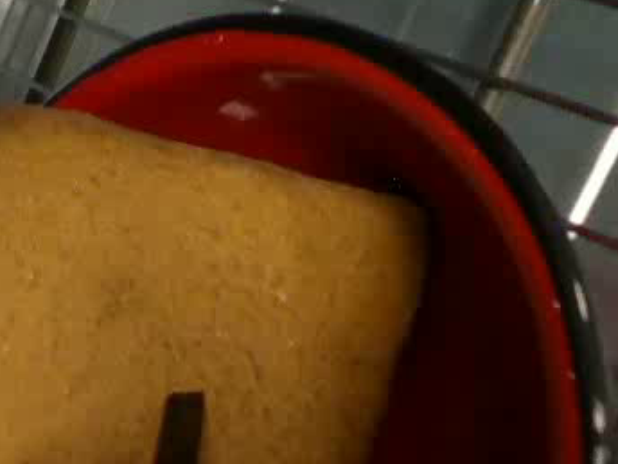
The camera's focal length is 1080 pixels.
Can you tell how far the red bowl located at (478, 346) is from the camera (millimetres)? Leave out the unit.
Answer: 205
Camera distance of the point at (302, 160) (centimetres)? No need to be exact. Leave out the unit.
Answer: 23
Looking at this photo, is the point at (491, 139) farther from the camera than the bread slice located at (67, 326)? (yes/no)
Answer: No
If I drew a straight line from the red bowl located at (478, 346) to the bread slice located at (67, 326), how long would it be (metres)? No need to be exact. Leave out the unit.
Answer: 0.08
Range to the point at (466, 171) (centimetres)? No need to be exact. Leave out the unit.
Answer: 18
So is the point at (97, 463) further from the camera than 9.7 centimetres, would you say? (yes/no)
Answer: Yes
